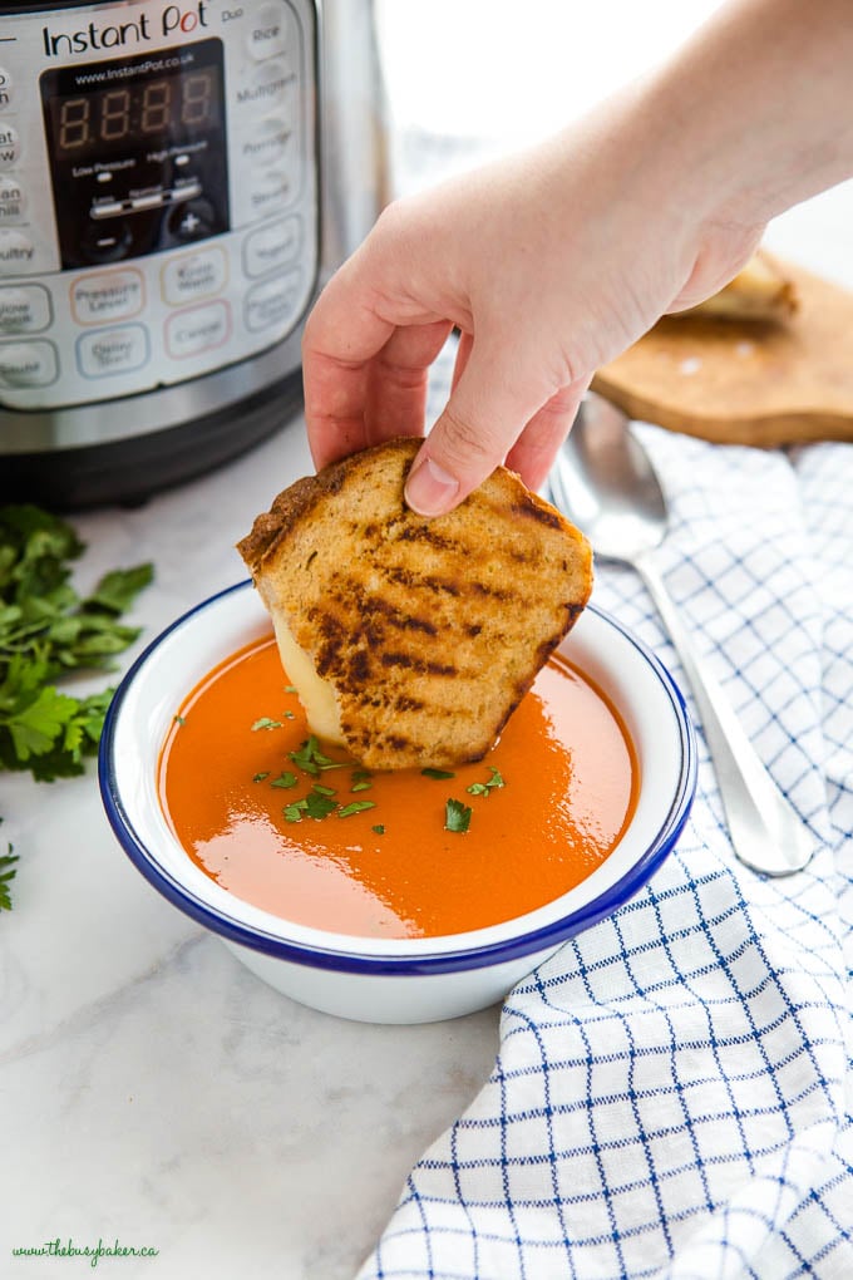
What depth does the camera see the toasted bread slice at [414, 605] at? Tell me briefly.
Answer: 51.4 centimetres or so.
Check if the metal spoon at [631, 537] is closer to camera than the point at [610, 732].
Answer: no
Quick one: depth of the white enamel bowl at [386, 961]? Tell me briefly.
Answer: About 45.4 centimetres from the camera.
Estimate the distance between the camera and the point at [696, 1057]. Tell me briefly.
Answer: 48.1 centimetres, roughly.
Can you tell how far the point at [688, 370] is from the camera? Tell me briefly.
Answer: About 74.4 centimetres from the camera.
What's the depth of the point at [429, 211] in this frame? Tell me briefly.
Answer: Looks like 47.9 centimetres.
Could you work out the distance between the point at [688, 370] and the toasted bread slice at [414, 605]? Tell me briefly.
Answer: Just about 26.6 centimetres.
